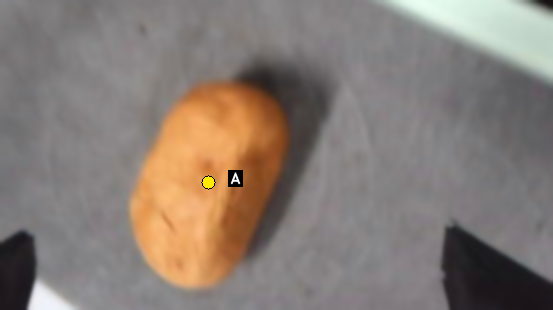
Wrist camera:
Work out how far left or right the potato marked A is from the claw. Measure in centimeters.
1.3 centimetres to the left
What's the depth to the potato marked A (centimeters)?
25.8 centimetres
